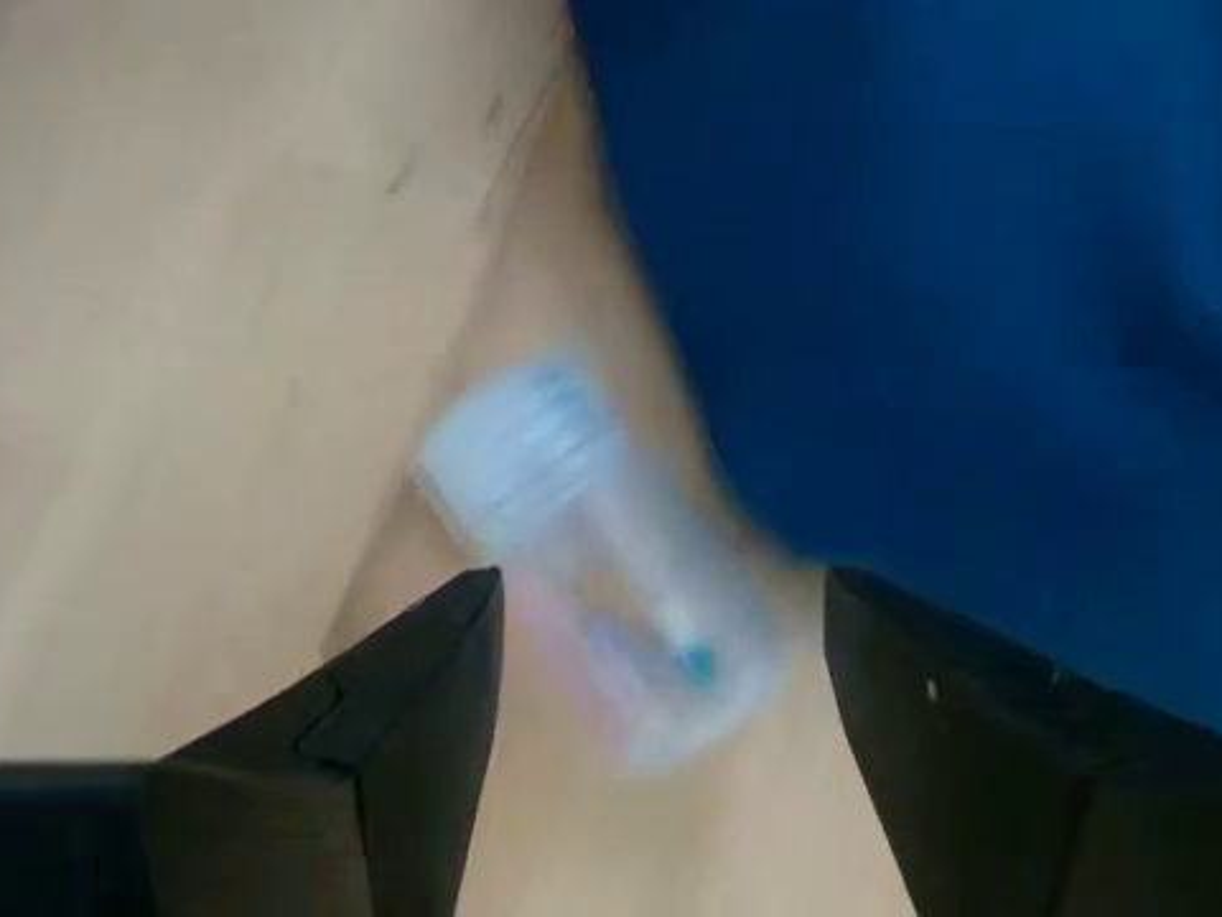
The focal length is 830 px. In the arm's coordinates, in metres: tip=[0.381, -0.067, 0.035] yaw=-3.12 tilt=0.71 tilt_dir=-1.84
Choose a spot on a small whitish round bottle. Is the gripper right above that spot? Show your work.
Small whitish round bottle: pixel (642, 607)
Spot straight below the gripper: (599, 643)
Error right in the image: about 0.008 m
Error up in the image: about 0.007 m
Image right, in the arm's axes = (cos(yaw), sin(yaw)) = (cos(-3.12), sin(-3.12)) = (-1.000, -0.022)
Image up, in the arm's axes = (-sin(yaw), cos(yaw)) = (0.022, -1.000)
Move = error right * image right + error up * image up = 0.008 * (-1.000, -0.022) + 0.007 * (0.022, -1.000) = (-0.008, -0.007) m
Target = tip + move = (0.381, -0.067) + (-0.008, -0.007) = (0.373, -0.074) m
Distance to move = sqrt((-0.008)^2 + (-0.007)^2) = 0.011 m
Lined up (within 0.02 m)? 0.011 < 0.02, so yes
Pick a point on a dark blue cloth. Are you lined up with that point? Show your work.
Dark blue cloth: pixel (1014, 227)
Spot straight below the gripper: (599, 643)
Error right in the image: about 0.036 m
Error up in the image: about 0.043 m
Image right, in the arm's axes = (cos(yaw), sin(yaw)) = (cos(-3.12), sin(-3.12)) = (-1.000, -0.022)
Image up, in the arm's axes = (-sin(yaw), cos(yaw)) = (0.022, -1.000)
Move = error right * image right + error up * image up = 0.036 * (-1.000, -0.022) + 0.043 * (0.022, -1.000) = (-0.035, -0.044) m
Target = tip + move = (0.381, -0.067) + (-0.035, -0.044) = (0.346, -0.111) m
Distance to move = sqrt((-0.035)^2 + (-0.044)^2) = 0.056 m
Lined up (within 0.02 m)? 0.056 >= 0.02, so no
